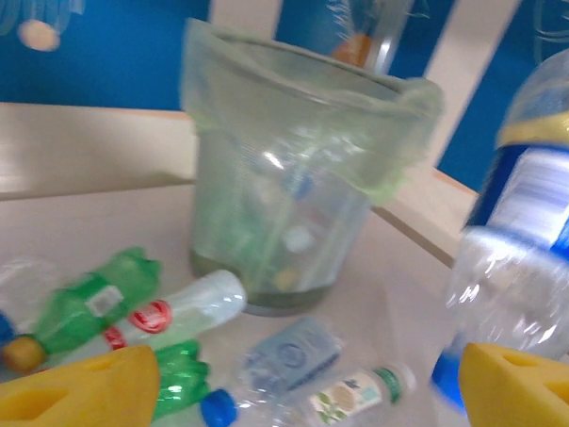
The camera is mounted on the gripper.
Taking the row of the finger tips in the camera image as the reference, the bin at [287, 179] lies above it.
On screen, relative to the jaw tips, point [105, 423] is lower.
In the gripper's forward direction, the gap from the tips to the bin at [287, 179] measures 274mm.
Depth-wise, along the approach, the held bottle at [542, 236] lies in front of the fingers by 55mm.
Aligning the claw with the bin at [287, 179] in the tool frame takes 17mm to the left and 43mm down.
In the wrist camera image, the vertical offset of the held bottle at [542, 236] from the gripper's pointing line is 8mm up.
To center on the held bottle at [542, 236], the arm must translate right.
